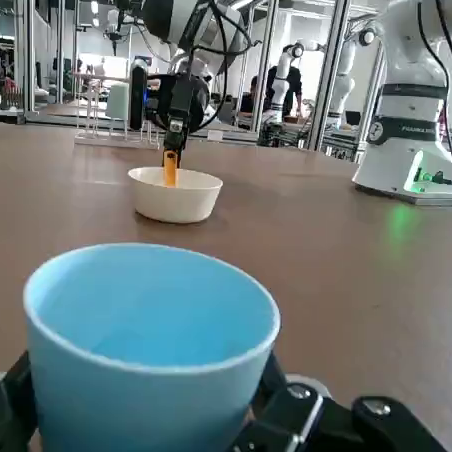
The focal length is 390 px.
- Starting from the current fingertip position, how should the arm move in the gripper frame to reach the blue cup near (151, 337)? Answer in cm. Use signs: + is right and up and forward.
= -0.2, 0.2, 0.1
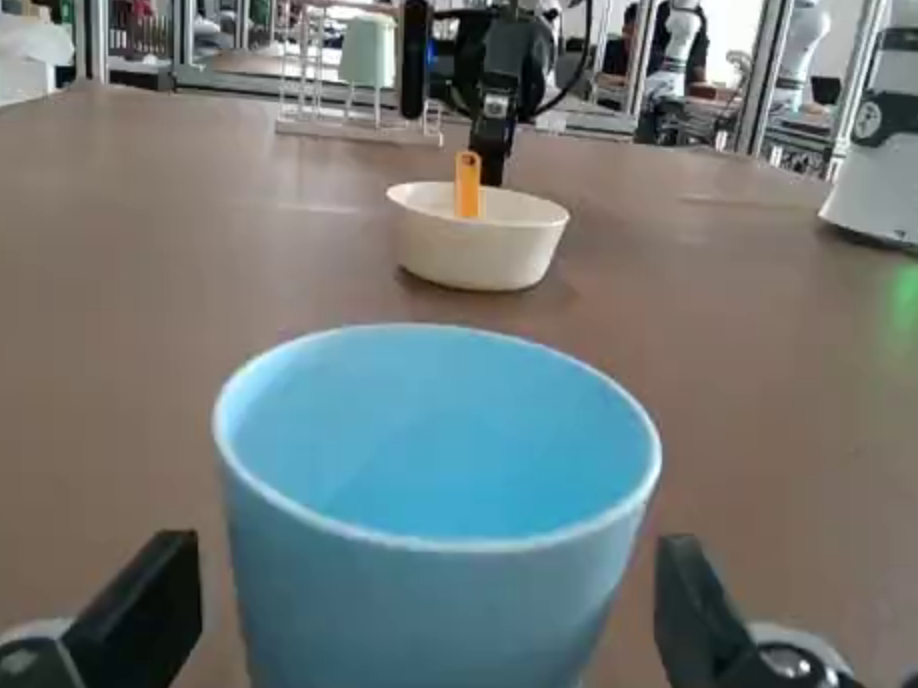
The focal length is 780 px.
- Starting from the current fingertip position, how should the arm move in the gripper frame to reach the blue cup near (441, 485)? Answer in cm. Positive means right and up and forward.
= 0.1, 0.5, 2.0
